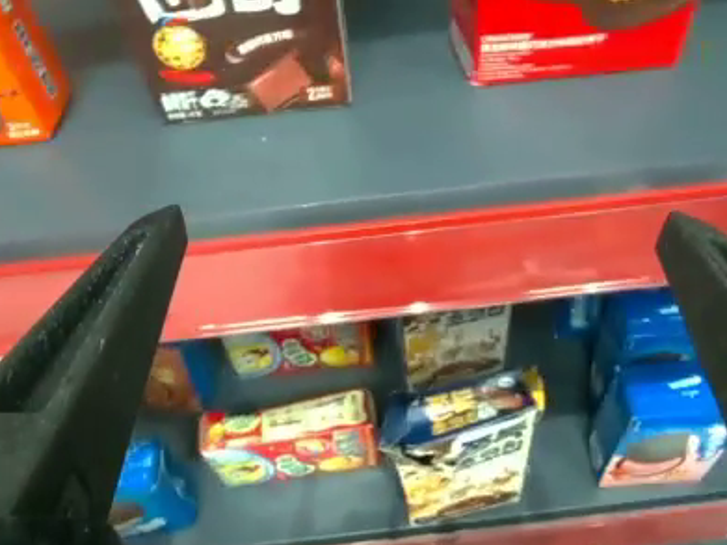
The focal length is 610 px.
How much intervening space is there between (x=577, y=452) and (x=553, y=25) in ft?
1.51

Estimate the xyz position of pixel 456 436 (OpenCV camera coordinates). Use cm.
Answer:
(6.9, 12.0, 44.9)

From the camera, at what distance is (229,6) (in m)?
0.24

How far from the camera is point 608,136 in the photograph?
0.26 metres

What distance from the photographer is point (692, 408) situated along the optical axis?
1.555 ft

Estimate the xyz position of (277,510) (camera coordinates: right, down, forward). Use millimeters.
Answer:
(-80, 225, 579)

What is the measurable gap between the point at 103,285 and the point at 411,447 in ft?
1.25

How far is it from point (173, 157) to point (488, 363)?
0.44 m

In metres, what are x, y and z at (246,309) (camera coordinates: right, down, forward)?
(-0.047, 0.015, 0.250)

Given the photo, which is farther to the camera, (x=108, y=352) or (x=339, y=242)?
(x=339, y=242)

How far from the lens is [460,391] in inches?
18.64

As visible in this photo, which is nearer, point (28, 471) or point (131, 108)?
point (28, 471)

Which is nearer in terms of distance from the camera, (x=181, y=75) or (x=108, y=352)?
(x=108, y=352)

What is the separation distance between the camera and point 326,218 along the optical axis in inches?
9.63

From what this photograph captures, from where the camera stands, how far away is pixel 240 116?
0.940 ft

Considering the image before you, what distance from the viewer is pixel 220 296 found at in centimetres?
24.7

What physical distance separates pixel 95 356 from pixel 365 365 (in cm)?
59.3

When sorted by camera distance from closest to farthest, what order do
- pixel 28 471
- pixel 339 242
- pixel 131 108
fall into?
pixel 28 471 → pixel 339 242 → pixel 131 108

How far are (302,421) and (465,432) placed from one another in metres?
0.16

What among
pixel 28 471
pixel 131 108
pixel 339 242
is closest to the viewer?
pixel 28 471

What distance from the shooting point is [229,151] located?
0.27 metres

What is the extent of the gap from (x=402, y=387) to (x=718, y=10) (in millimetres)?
447

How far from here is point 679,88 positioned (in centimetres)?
27.4
